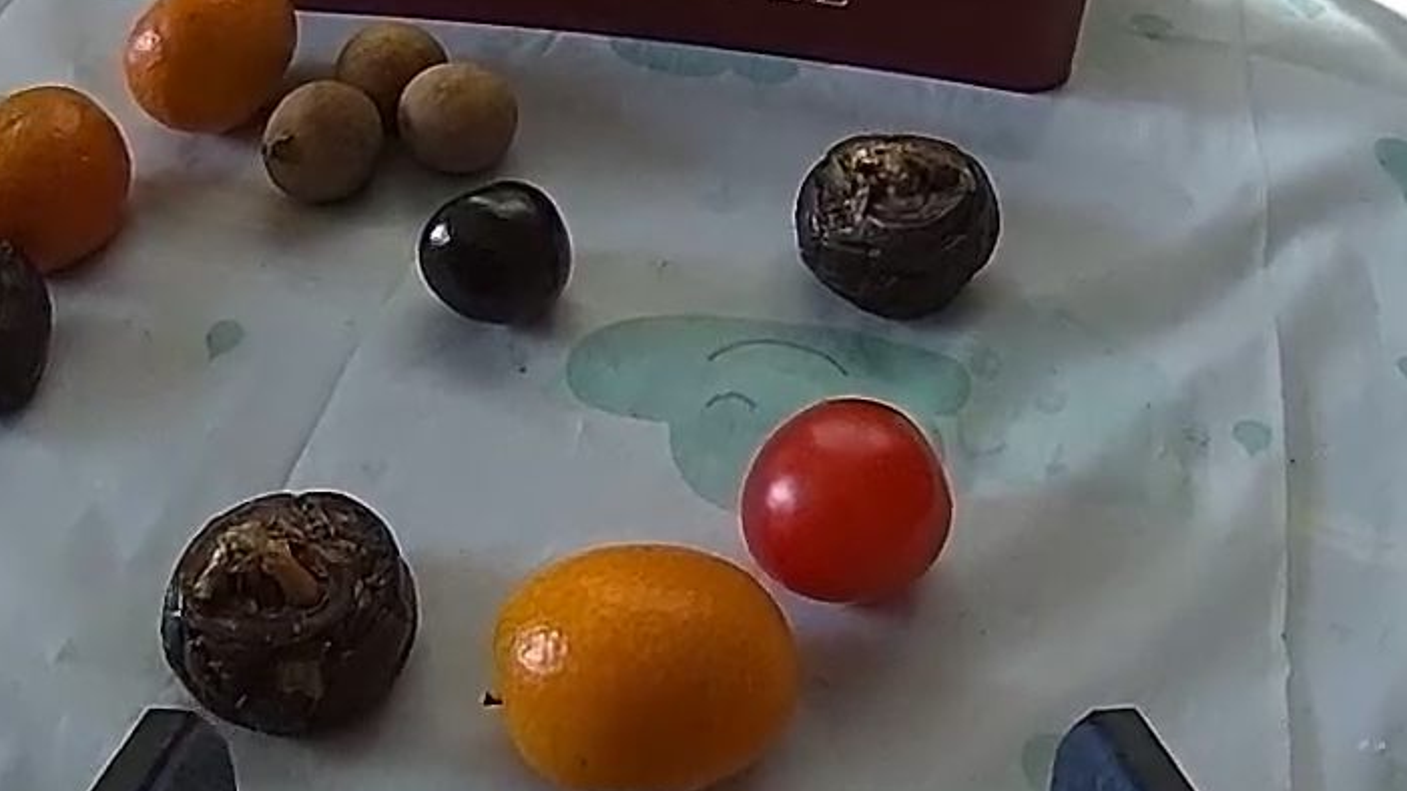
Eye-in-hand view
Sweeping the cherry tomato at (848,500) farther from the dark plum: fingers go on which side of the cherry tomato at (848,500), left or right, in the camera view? left
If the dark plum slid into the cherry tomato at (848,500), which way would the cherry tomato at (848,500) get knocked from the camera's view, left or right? right
